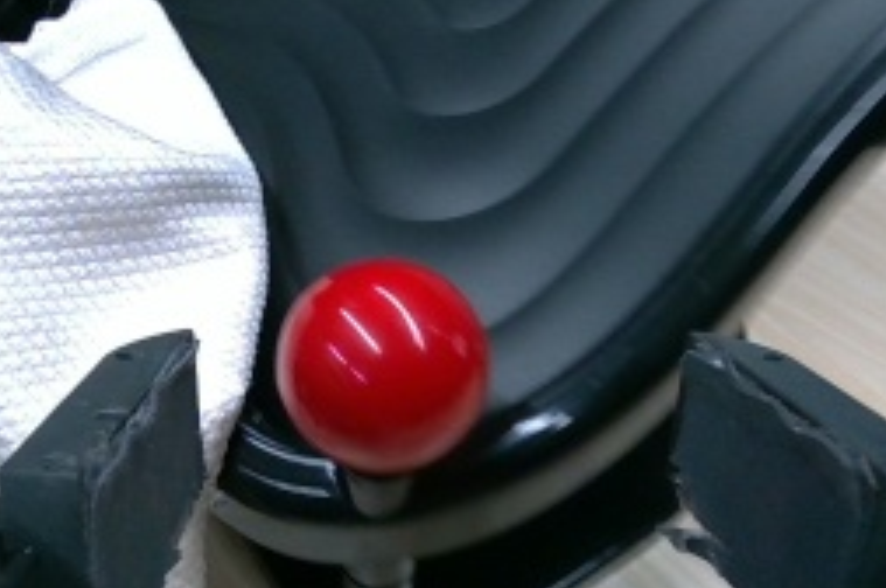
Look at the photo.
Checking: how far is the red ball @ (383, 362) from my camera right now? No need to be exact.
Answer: roughly 0.11 metres
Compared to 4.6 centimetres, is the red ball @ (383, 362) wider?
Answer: no
